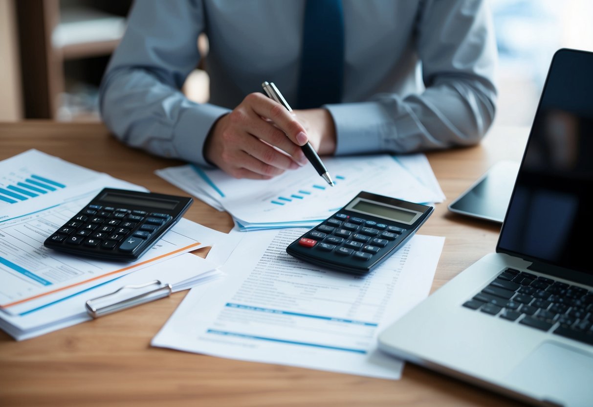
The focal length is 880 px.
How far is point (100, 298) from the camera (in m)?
0.769
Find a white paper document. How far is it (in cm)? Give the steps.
Location: (301, 306)
Endpoints: (156, 334), (427, 294)
Apparent size = √((427 − 156)² + (334 − 294)²) = 274 px
True size ≈ 23.7 cm
Depth = focal length × true size / apparent size = 880 × 23.7 / 274 = 76.1 cm
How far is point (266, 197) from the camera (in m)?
0.984
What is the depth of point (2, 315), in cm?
74.6
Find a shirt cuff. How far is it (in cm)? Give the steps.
Location: (195, 131)
Endpoints: (183, 159), (208, 103)
Apparent size = √((208 − 183)² + (159 − 103)²) = 61 px
True size ≈ 7.5 cm
Depth = focal length × true size / apparent size = 880 × 7.5 / 61 = 108.2 cm
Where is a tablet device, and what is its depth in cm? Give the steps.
Location: (489, 193)
Endpoints: (465, 214), (518, 166)
Apparent size = √((518 − 465)² + (214 − 166)²) = 72 px
True size ≈ 8.0 cm
Depth = focal length × true size / apparent size = 880 × 8.0 / 72 = 97.8 cm
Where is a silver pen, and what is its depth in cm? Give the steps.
Location: (308, 146)
Endpoints: (266, 81), (331, 185)
Apparent size = √((331 − 266)² + (185 − 81)²) = 123 px
True size ≈ 13.3 cm
Depth = focal length × true size / apparent size = 880 × 13.3 / 123 = 95.2 cm
